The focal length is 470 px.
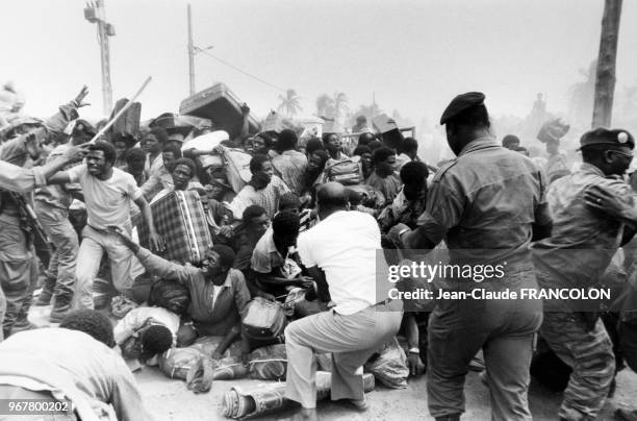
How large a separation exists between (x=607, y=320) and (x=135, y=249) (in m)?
3.95

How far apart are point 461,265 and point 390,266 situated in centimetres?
112

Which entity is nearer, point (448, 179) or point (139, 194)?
point (448, 179)

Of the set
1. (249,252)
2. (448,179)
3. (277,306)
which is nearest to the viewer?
(448,179)

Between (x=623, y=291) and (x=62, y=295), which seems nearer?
(x=623, y=291)

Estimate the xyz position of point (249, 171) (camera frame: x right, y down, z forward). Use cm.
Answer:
(-87, -49, 596)

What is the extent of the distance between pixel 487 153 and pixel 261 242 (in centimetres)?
223

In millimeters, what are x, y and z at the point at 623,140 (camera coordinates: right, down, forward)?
(1960, -451, 3027)

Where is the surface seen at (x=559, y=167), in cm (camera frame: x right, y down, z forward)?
(415, -74, 812)

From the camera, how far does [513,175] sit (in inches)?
96.9

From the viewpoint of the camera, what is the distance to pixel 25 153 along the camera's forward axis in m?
4.23

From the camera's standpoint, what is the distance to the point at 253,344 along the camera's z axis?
3.84 m

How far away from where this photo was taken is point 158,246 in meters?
4.79

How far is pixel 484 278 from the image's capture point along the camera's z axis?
2461 mm

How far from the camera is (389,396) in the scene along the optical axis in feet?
12.3

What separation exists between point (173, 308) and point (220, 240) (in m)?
0.98

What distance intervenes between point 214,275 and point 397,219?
178cm

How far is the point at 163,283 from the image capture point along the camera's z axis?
426 cm

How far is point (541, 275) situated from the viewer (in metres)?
3.25

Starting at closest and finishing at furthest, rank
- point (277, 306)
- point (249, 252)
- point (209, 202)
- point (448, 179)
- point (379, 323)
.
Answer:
point (448, 179) < point (379, 323) < point (277, 306) < point (249, 252) < point (209, 202)

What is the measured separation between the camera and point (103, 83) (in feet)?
44.5

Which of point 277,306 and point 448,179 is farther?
point 277,306

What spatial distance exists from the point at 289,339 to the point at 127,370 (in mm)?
1343
